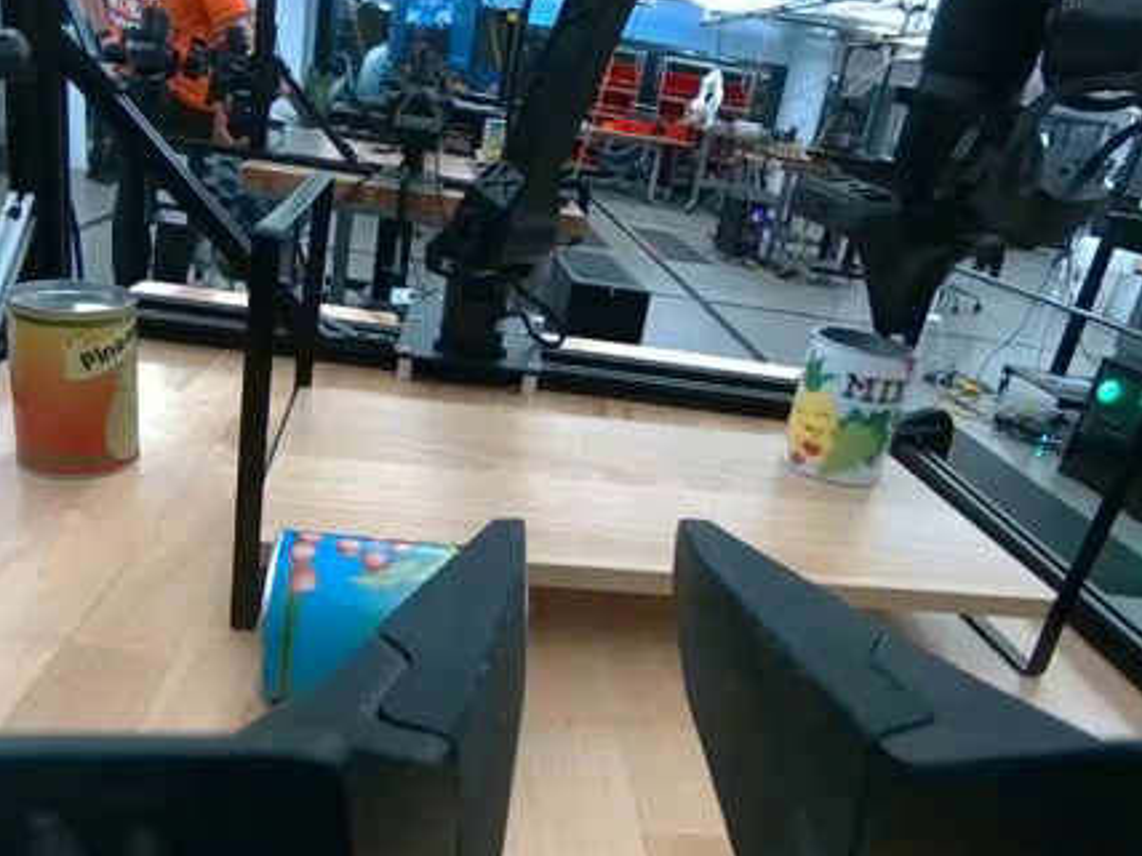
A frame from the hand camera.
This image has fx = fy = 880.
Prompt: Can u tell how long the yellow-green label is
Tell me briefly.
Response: Estimated 3.7 inches.

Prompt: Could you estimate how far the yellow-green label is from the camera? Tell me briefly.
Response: Its depth is about 20.4 inches.

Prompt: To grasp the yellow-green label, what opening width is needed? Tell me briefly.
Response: That'd be about 2.4 inches.

